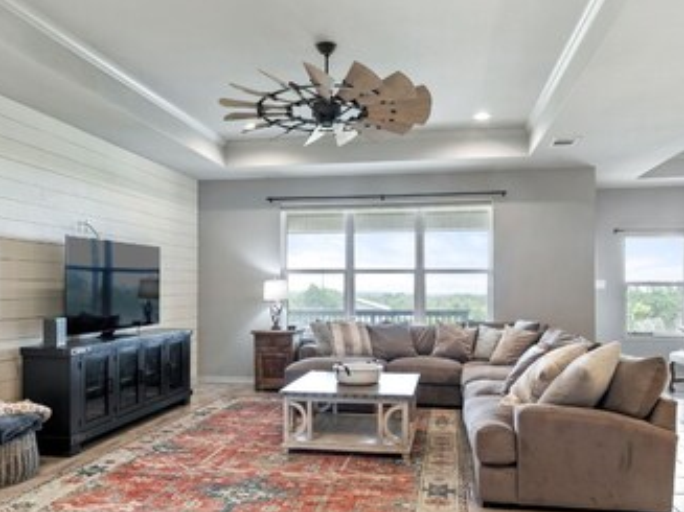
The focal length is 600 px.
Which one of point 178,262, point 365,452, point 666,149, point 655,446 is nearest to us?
point 655,446

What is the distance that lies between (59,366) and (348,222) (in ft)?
13.3

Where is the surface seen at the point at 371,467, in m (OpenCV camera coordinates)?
(0.20, 1.40, 3.91)

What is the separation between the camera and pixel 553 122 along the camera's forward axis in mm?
5039

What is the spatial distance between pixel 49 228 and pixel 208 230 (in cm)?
287

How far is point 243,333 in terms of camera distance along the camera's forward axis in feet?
24.7

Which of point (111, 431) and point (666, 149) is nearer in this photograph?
point (111, 431)

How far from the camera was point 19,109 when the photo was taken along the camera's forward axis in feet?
15.0

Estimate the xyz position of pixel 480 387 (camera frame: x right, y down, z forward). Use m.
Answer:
(1.08, 1.03, 4.61)

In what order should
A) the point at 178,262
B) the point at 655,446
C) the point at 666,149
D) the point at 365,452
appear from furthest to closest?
1. the point at 178,262
2. the point at 666,149
3. the point at 365,452
4. the point at 655,446

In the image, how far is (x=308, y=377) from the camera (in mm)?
4856

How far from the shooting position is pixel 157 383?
549cm

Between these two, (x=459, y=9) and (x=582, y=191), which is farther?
(x=582, y=191)

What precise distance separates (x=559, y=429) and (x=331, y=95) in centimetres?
234

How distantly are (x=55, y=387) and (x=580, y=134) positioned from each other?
477 centimetres

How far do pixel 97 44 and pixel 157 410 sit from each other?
10.3 feet

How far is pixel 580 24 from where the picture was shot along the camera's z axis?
371 centimetres

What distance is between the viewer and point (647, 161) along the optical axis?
6467mm

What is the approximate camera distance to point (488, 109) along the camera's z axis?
5720 millimetres

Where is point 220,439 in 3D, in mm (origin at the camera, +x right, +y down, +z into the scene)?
(-946, 1444, 4647)

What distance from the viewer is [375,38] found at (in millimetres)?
4049

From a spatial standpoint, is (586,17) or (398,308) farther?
(398,308)

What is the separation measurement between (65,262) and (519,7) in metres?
3.70
